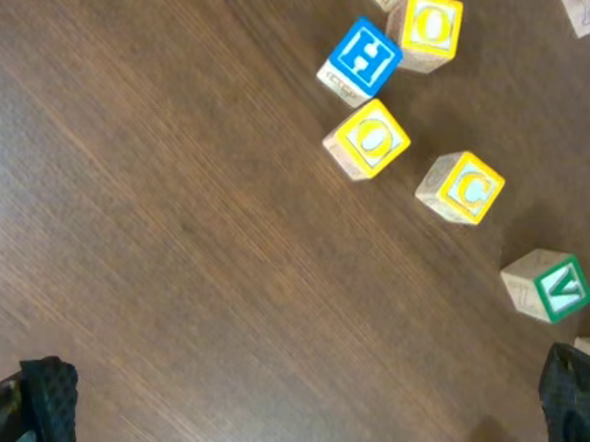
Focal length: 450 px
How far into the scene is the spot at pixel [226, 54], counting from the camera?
It's roughly 246 mm from the lens.
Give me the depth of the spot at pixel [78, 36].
Its depth is about 234 mm.
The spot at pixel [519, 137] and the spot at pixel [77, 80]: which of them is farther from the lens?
That's the spot at pixel [519, 137].
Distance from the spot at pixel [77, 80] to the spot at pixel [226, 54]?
About 80 mm, straight-line.
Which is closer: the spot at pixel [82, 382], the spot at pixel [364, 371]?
The spot at pixel [82, 382], by the look of it.
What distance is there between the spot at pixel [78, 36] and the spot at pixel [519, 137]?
About 262 mm, straight-line.
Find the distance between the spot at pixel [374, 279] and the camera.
Estimated at 265 mm.
